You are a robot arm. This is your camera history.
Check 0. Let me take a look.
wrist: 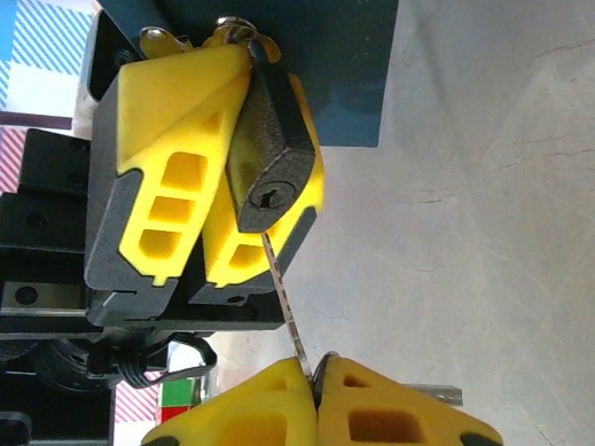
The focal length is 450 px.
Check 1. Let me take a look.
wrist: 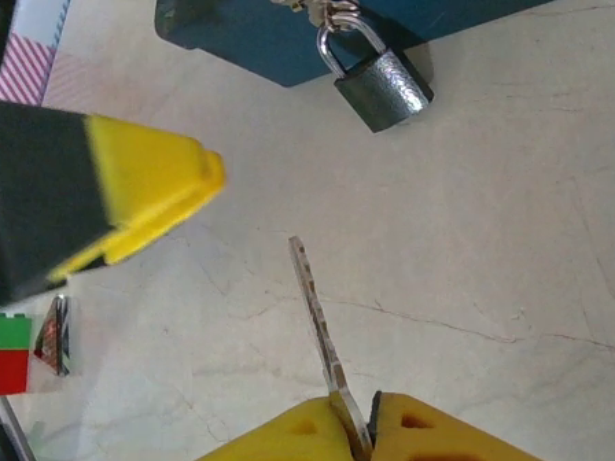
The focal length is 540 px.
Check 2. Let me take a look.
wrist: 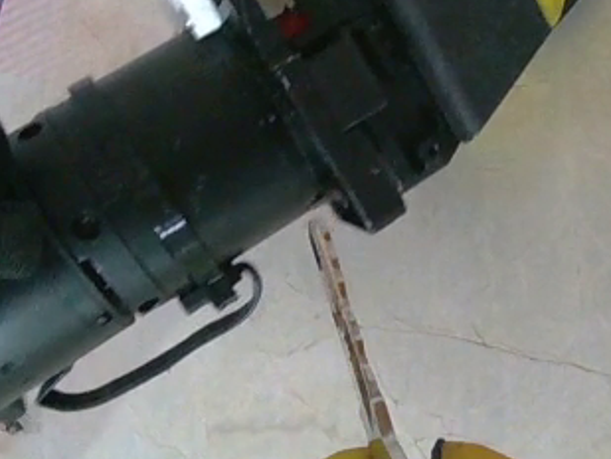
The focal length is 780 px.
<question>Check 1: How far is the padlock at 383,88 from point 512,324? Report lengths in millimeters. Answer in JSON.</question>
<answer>{"value_mm": 103}</answer>
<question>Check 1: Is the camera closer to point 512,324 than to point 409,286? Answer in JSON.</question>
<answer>{"value": true}</answer>
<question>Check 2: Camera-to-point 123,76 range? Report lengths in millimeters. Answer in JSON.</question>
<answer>{"value_mm": 180}</answer>
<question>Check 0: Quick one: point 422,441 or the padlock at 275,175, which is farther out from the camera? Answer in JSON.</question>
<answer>{"value": "padlock at 275,175"}</answer>
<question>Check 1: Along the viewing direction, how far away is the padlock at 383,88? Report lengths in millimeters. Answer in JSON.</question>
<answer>{"value_mm": 213}</answer>
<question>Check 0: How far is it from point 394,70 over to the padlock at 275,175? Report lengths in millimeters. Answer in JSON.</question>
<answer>{"value_mm": 135}</answer>
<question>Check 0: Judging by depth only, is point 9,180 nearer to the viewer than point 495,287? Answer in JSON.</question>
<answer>{"value": false}</answer>
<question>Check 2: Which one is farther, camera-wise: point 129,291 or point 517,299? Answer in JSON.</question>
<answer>{"value": "point 517,299"}</answer>
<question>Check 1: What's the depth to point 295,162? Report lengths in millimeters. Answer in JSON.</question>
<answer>{"value_mm": 280}</answer>
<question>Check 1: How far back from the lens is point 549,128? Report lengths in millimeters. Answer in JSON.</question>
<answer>{"value_mm": 182}</answer>
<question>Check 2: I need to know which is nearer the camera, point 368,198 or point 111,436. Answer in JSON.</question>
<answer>{"value": "point 368,198"}</answer>
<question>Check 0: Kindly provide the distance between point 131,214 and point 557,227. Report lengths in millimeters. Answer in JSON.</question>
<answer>{"value_mm": 116}</answer>
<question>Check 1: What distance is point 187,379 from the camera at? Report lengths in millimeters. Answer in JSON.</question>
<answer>{"value_mm": 321}</answer>
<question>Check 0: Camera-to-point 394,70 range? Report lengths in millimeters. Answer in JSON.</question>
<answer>{"value_mm": 209}</answer>
